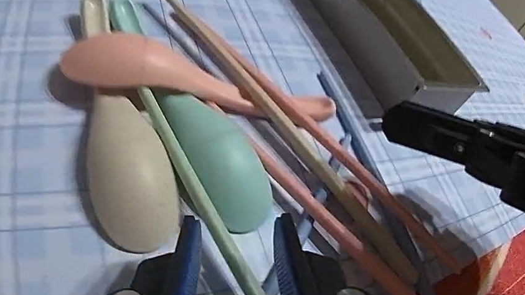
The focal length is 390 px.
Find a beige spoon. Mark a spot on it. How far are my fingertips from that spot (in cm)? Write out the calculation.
Where the fingertips would meet: at (237, 233), depth ≈ 13.1 cm
Beige spoon: at (129, 168), depth ≈ 14.6 cm
Ahead = object depth - fingertip depth = 14.6 - 13.1 = 1.5 cm
Right of the fingertips ≈ -4.2 cm
Down from the fingertips ≈ -2.1 cm
Total distance = √(ahead² + right² + down²) = √(1.5² + (-4.2)² + (-2.1)²) = 4.9 cm
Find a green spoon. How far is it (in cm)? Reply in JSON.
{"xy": [222, 157], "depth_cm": 16.4}
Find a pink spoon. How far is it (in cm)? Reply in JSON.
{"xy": [114, 59], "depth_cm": 16.6}
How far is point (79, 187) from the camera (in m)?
0.150
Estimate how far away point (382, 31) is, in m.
0.240
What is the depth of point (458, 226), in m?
0.209
